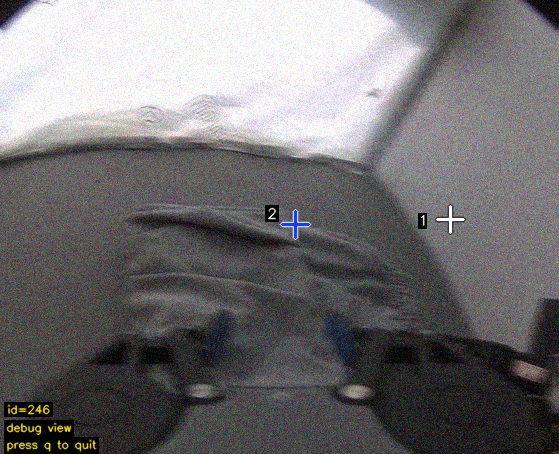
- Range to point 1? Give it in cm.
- 43.8 cm
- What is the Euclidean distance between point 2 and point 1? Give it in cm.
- 32.9 cm
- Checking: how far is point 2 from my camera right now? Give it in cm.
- 36.2 cm
